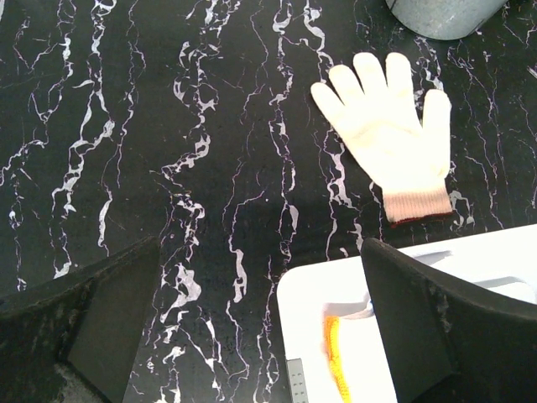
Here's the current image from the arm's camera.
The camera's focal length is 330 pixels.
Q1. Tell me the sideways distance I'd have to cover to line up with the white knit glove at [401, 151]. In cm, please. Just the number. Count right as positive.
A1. 15.1

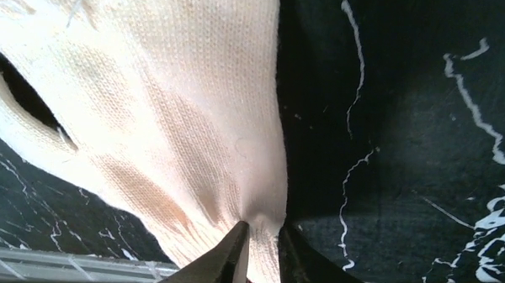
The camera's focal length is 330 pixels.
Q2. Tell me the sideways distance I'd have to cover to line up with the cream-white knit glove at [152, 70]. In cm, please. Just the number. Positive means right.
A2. -3.6

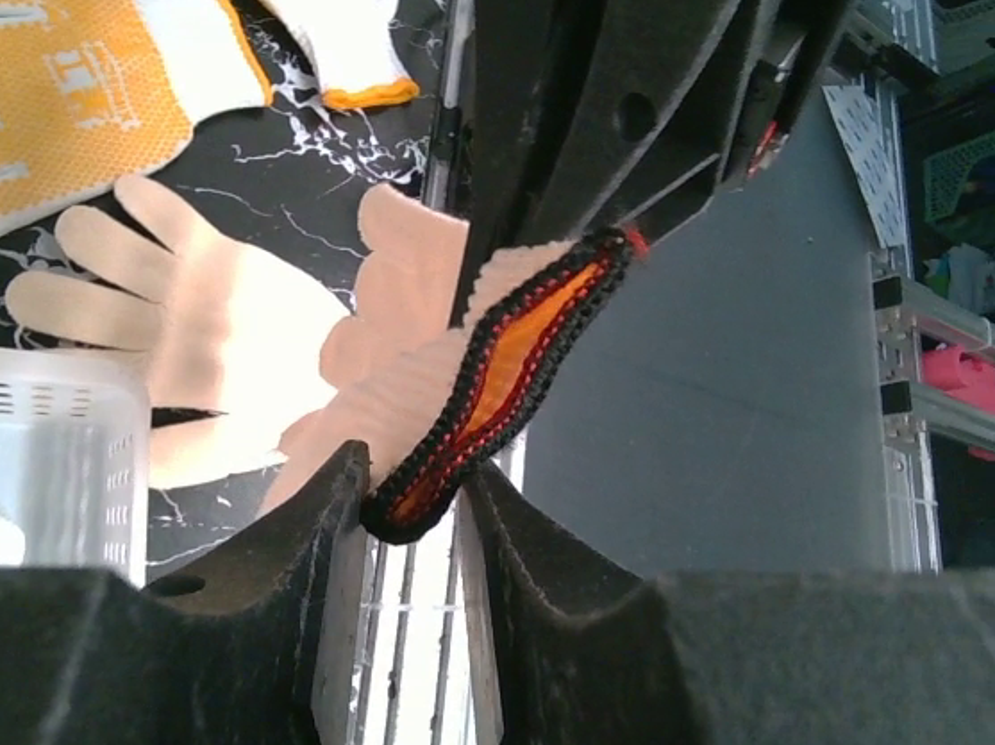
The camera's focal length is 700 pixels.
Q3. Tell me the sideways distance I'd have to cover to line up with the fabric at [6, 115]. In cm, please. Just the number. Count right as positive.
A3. -20.3

